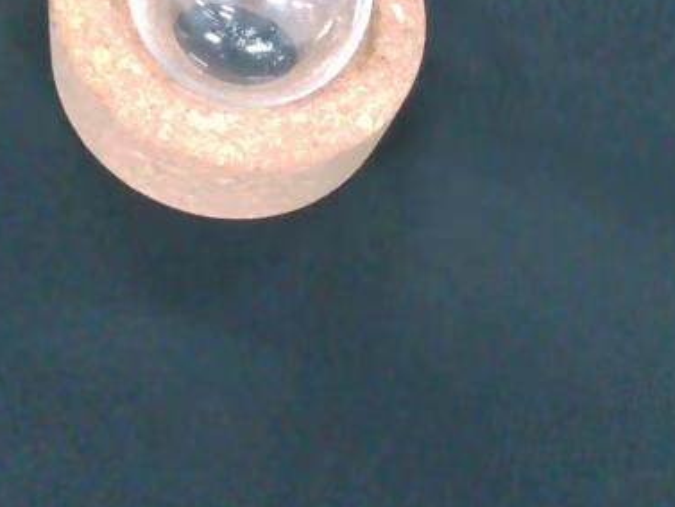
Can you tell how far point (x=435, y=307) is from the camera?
Roughly 24.7 cm
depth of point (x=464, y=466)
Roughly 23.7 cm
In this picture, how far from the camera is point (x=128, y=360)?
Roughly 22.8 cm
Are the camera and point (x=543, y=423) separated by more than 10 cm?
Yes
